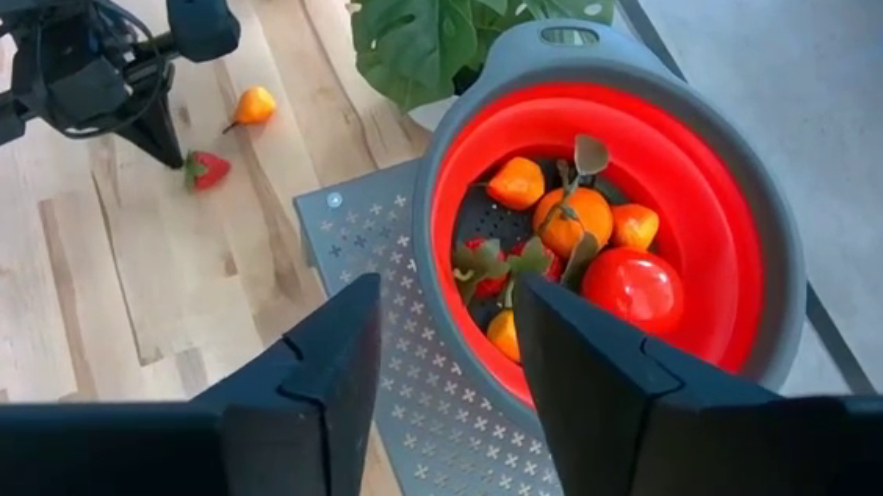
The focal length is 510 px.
Horizontal side of the red strawberry seen at (205, 168) where the fingertips appear: right
compared to the red strawberry seen at (205, 168), the small orange fruit seen at (637, 221) is more to the right in this shot.
Carrying the red bowl seen at (666, 169) to the red strawberry seen at (205, 168) means a horizontal move to the left in the frame.
